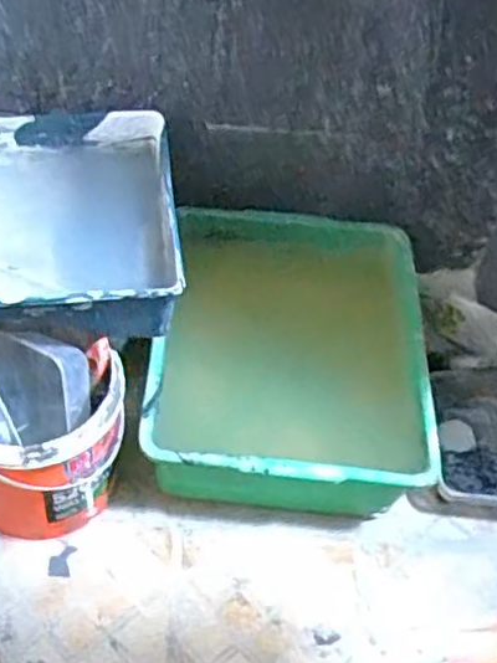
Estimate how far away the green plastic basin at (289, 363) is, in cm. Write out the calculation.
Endpoints: (289, 213), (289, 510)
Actual span ≈ 35.8 cm
Span in pixels = 510 - 213 = 297 px
Focal length ≈ 780 px
Distance from the camera = focal length * actual span / span in pixels = 780 * 35.8 / 297 = 94.0 cm
